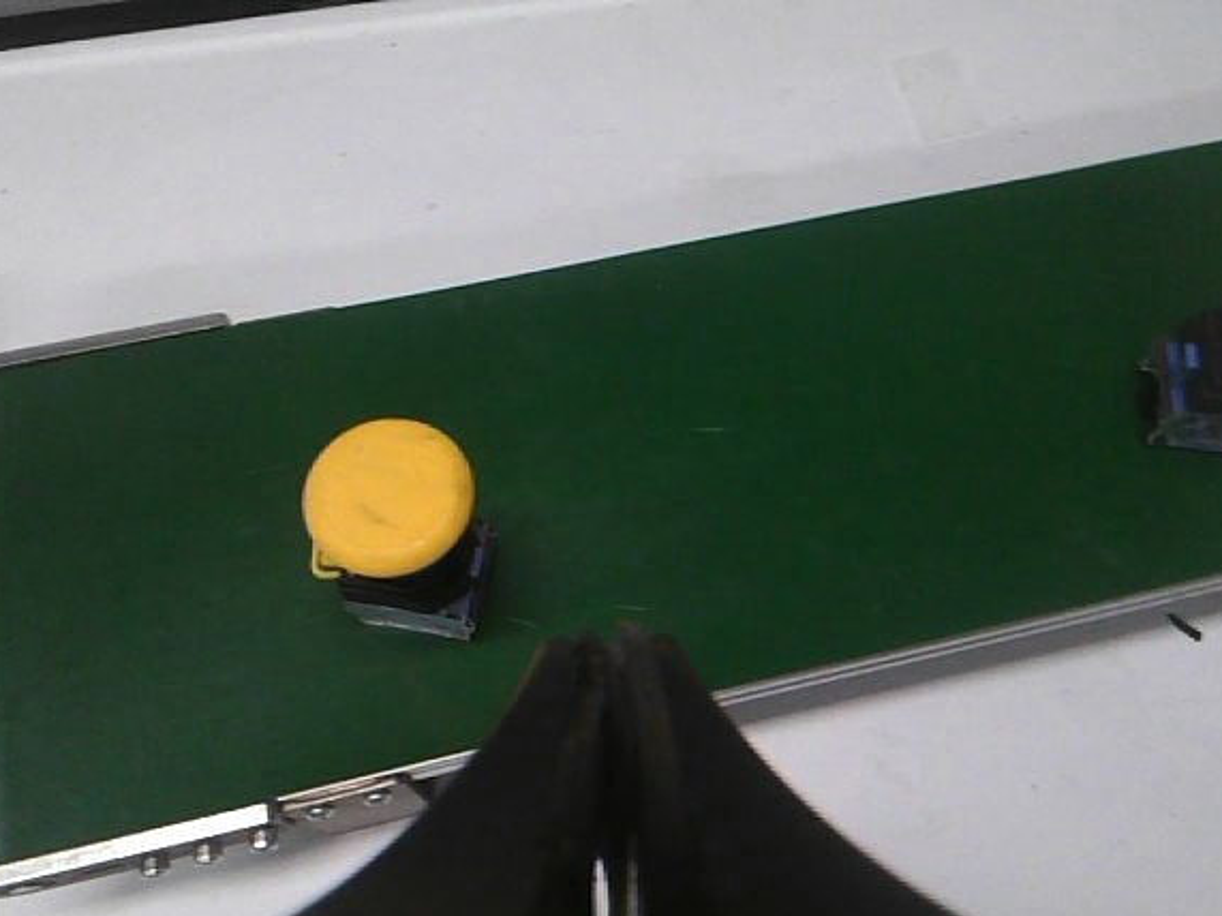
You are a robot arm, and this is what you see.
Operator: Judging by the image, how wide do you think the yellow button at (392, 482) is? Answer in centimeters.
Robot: 4 centimeters
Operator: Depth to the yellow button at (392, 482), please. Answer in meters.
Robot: 0.25 meters
